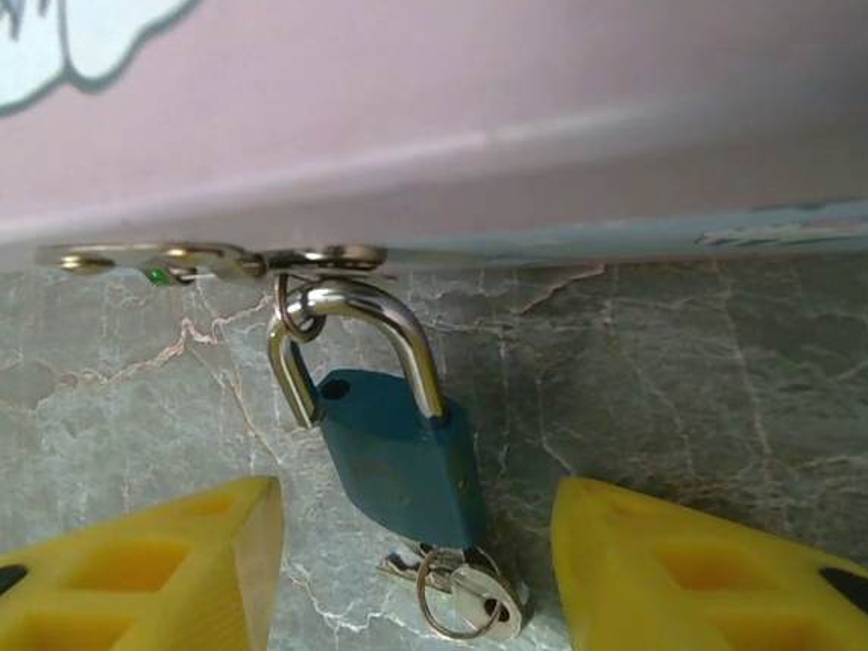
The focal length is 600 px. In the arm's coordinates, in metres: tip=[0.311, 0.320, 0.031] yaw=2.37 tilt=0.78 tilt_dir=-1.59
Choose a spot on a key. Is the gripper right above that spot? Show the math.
Key: pixel (462, 591)
Spot straight below the gripper: (421, 505)
Error right in the picture ≈ -0.002 m
Error up in the picture ≈ -0.018 m
Picture right, in the arm's axes = (cos(yaw), sin(yaw)) = (cos(2.37), sin(2.37)) = (-0.717, 0.697)
Picture up, in the arm's axes = (-sin(yaw), cos(yaw)) = (-0.697, -0.717)
Move = error right * picture right + error up * picture up = -0.002 * (-0.717, 0.697) + (-0.018) * (-0.697, -0.717) = (0.014, 0.012) m
New position = tip + move = (0.311, 0.320) + (0.014, 0.012) = (0.325, 0.332) m
Distance to move = sqrt(0.014^2 + 0.012^2) = 0.018 m
Lined up (within 0.02 m)? 0.018 < 0.02, so yes
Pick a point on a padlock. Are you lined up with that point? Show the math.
Padlock: pixel (390, 446)
Spot straight below the gripper: (421, 505)
Error right in the picture ≈ 0.001 m
Error up in the picture ≈ 0.011 m
Picture right, in the arm's axes = (cos(yaw), sin(yaw)) = (cos(2.37), sin(2.37)) = (-0.717, 0.697)
Picture up, in the arm's axes = (-sin(yaw), cos(yaw)) = (-0.697, -0.717)
Move = error right * picture right + error up * picture up = 0.001 * (-0.717, 0.697) + 0.011 * (-0.697, -0.717) = (-0.008, -0.007) m
New position = tip + move = (0.311, 0.320) + (-0.008, -0.007) = (0.303, 0.313) m
Distance to move = sqrt((-0.008)^2 + (-0.007)^2) = 0.011 m
Lined up (within 0.02 m)? 0.011 < 0.02, so yes
